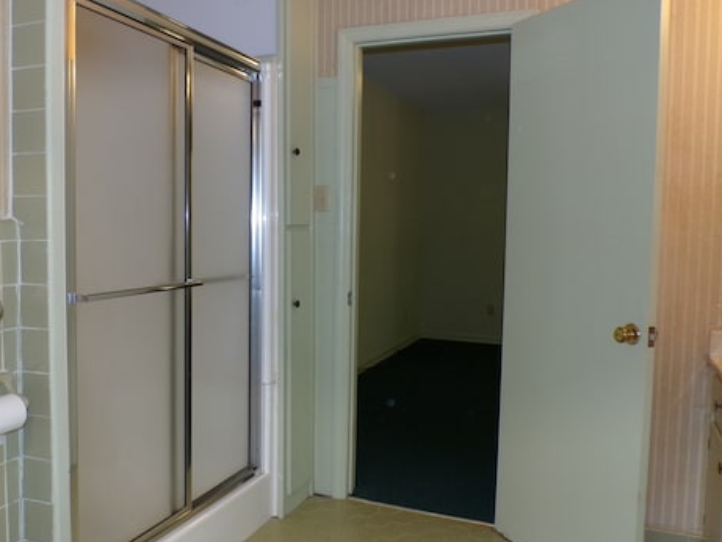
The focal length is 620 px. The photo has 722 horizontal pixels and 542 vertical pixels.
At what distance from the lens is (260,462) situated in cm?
266

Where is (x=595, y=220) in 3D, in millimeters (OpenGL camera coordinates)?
(796, 174, -2161)

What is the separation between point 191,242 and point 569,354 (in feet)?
4.61

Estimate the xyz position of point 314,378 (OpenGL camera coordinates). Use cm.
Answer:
(-22, -50, -290)

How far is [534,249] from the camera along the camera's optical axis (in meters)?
2.41

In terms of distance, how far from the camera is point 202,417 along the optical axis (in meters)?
2.32

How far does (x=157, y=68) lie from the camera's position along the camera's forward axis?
196 cm

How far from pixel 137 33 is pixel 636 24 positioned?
156 cm

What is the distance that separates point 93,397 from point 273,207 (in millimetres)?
1101

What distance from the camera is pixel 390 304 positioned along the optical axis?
6.26 metres

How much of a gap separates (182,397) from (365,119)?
389 centimetres

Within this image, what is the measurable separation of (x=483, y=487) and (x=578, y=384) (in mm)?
1087

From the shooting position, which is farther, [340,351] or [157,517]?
[340,351]

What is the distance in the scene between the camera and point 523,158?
245 centimetres

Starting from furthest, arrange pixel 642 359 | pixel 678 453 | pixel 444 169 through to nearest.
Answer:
pixel 444 169
pixel 678 453
pixel 642 359

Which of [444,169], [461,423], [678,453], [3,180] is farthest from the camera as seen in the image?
[444,169]

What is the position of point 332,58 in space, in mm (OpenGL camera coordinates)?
(-128, 950, -2770)

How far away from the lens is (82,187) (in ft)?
5.58

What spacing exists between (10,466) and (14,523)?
0.16 meters

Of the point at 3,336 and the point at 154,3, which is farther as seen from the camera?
the point at 154,3

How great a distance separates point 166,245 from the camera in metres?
2.05

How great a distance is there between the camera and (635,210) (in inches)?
80.0

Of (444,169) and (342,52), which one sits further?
(444,169)
